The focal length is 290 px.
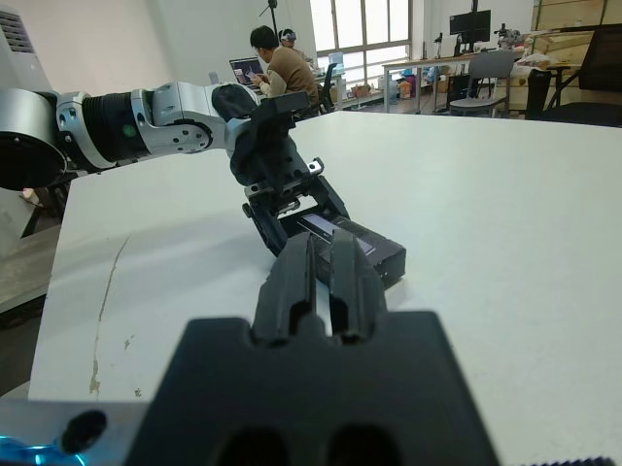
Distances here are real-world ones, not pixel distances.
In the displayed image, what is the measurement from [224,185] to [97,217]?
0.628ft

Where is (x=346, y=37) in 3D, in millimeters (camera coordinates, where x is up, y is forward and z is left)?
(3067, 4153, -371)

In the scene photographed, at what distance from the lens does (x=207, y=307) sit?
22.1 centimetres

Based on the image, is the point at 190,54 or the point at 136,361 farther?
the point at 190,54

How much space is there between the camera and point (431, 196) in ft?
1.074

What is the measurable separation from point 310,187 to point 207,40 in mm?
3776

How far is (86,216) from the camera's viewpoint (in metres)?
0.447

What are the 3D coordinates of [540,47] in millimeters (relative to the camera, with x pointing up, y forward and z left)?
(1613, 2237, -1753)

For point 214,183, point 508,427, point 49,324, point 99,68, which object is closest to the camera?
point 508,427

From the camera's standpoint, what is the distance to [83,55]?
103.03 inches

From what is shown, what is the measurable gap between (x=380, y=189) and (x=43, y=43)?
372.9 centimetres

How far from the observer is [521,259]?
0.214m

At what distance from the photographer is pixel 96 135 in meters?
0.254

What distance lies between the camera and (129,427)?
14.6 cm

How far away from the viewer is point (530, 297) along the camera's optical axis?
18.3 cm

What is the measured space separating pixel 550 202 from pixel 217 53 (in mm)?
3846

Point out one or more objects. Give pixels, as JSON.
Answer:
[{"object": "laptop", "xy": [245, 70]}]

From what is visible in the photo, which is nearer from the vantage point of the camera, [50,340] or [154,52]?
[50,340]
